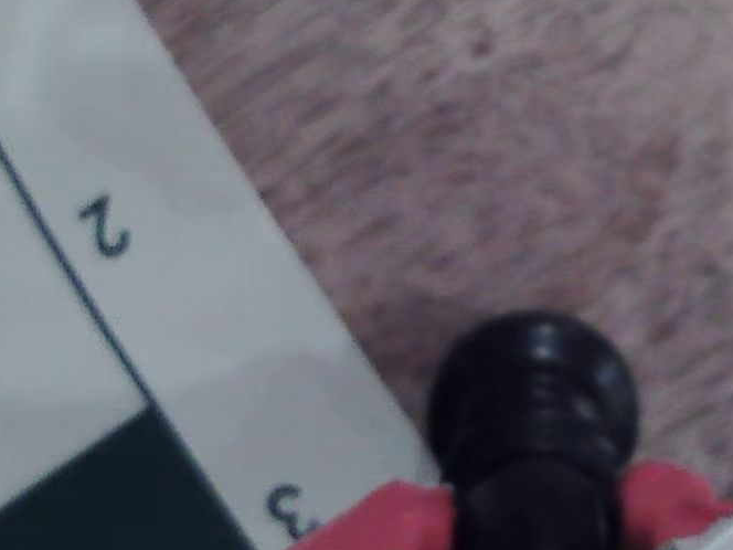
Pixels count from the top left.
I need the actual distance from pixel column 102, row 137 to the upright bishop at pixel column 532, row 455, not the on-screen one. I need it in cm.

approx. 6.4 centimeters

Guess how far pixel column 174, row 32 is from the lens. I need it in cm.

approx. 15.1 centimeters

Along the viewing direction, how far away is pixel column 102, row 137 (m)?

approx. 0.150 meters

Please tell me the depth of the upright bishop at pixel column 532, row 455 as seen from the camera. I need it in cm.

approx. 11.5 centimeters

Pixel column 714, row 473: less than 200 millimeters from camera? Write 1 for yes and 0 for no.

1

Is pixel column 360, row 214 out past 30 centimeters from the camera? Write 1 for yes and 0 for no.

0

